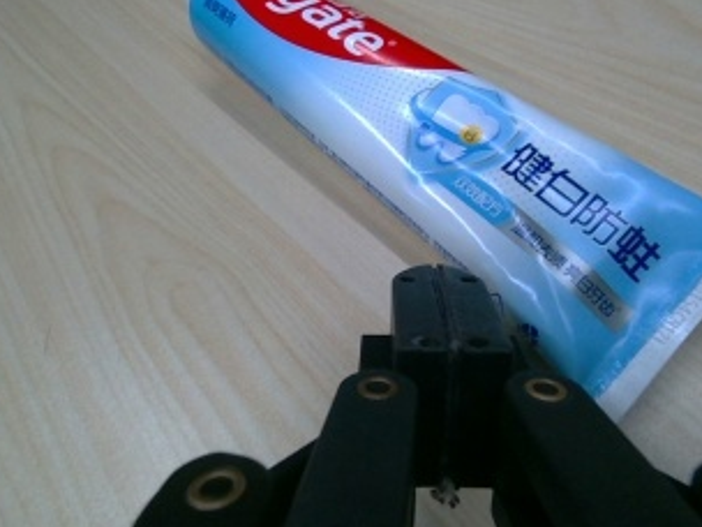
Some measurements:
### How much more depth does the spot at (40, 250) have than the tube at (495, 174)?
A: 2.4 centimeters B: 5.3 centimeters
B

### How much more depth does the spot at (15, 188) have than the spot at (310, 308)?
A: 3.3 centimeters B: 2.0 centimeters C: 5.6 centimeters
C

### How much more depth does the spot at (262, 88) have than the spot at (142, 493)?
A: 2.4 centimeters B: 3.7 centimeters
B

